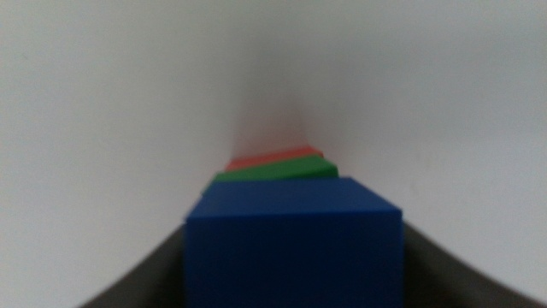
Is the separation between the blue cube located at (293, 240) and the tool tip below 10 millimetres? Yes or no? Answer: No.
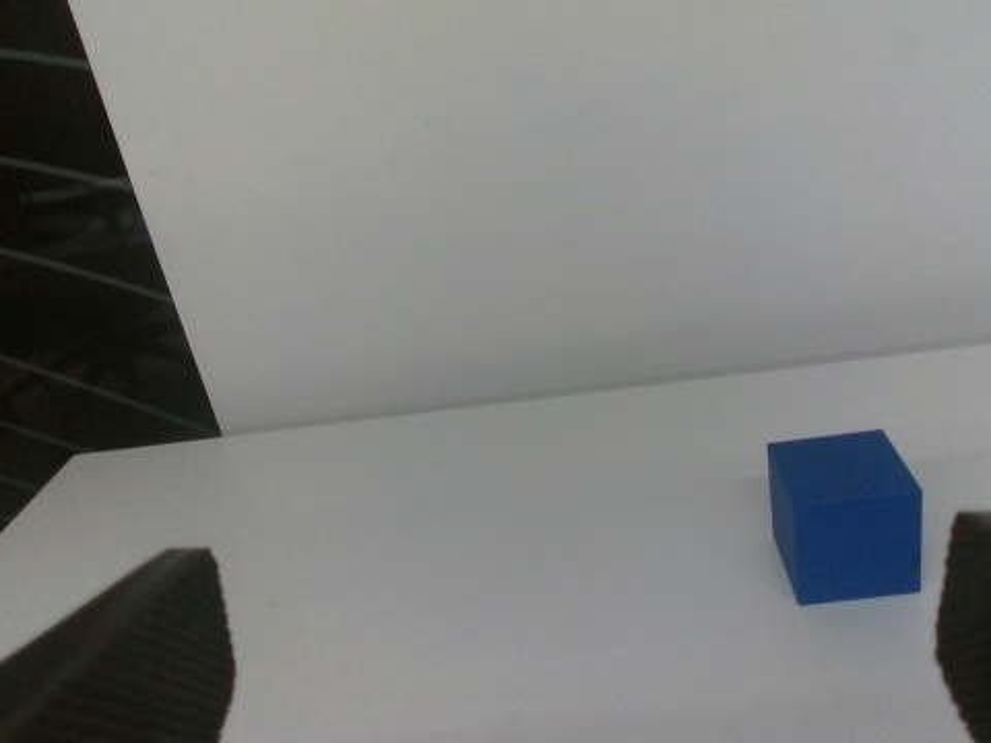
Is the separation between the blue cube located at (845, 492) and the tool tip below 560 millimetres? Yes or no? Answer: Yes.
